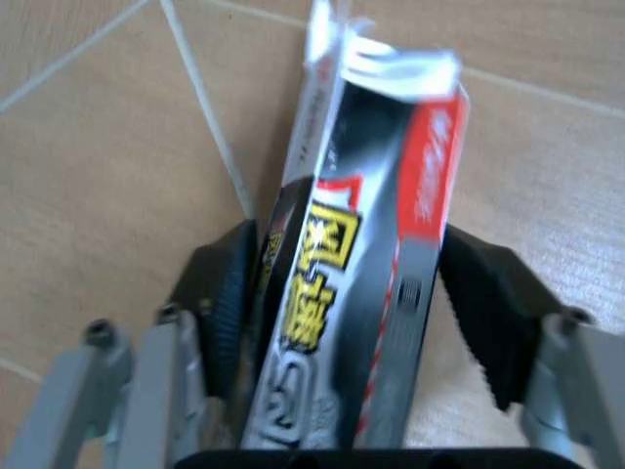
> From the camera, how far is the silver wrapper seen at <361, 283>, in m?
0.107
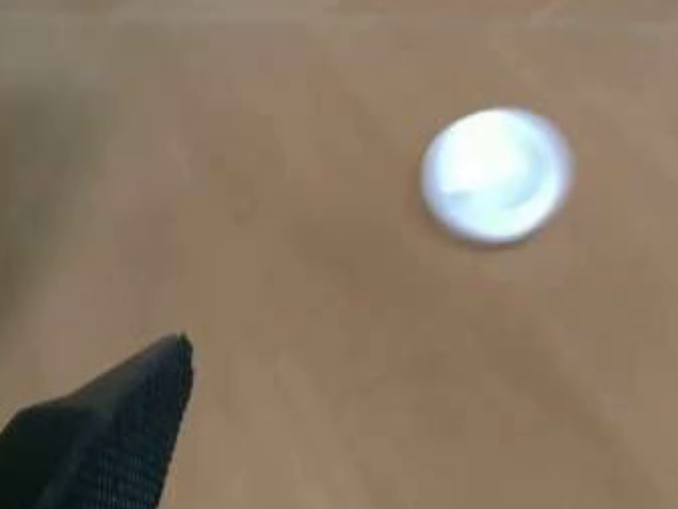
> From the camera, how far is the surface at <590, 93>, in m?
0.506
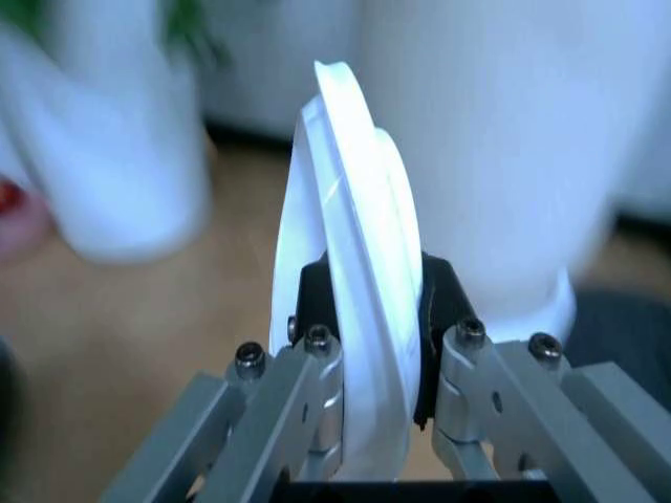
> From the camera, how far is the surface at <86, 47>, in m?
0.559
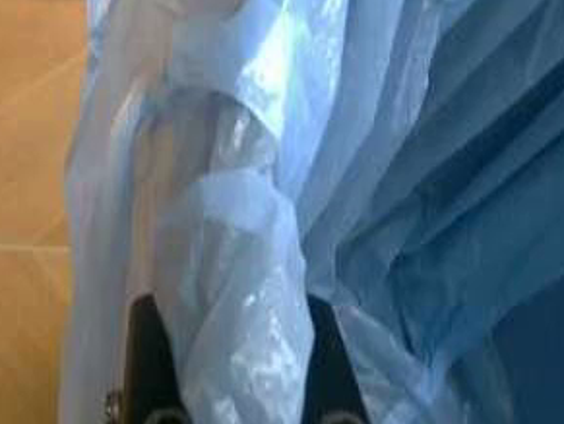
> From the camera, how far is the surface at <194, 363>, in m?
0.093
